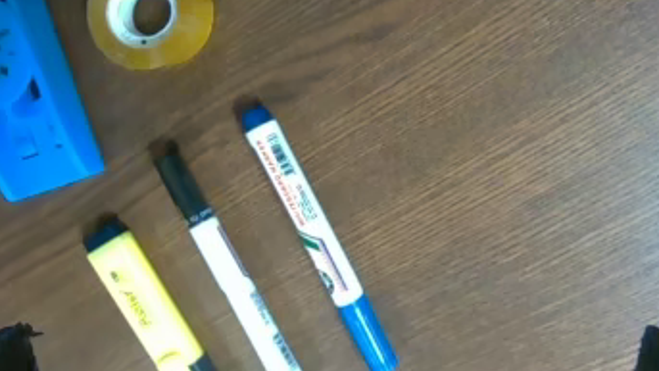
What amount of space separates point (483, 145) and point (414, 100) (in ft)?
0.12

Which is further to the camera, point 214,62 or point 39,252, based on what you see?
point 39,252

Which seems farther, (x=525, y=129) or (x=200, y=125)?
(x=200, y=125)

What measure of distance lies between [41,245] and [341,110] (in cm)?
18.5

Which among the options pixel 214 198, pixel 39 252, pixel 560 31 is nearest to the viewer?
pixel 560 31

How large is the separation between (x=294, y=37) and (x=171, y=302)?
0.493 ft

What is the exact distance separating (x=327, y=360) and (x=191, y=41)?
6.72 inches

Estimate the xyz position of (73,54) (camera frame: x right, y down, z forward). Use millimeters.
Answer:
(-131, -67, 317)

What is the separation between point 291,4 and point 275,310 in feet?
0.50

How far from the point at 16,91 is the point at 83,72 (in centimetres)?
3.3

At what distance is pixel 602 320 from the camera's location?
0.29 m

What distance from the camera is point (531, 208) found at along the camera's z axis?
281 millimetres

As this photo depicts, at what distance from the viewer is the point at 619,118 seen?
264 mm

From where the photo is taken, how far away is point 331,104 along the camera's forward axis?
0.29 metres

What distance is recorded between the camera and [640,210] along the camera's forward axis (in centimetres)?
27.1

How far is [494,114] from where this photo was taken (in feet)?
0.90

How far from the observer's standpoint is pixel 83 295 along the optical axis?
13.69 inches

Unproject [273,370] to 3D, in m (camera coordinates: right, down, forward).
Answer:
(-0.027, 0.090, 0.317)

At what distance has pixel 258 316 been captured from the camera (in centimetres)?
31.2

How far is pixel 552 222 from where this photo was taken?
0.28 m

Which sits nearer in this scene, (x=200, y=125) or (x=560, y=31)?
(x=560, y=31)

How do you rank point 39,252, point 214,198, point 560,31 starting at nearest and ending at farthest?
point 560,31 < point 214,198 < point 39,252

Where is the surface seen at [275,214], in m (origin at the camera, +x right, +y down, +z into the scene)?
(-0.026, 0.014, 0.311)
